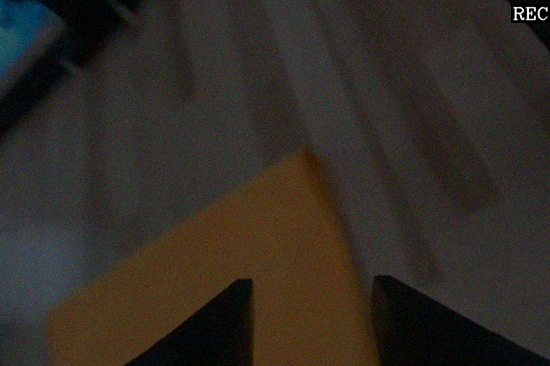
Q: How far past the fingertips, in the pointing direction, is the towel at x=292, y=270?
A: 16.9 centimeters
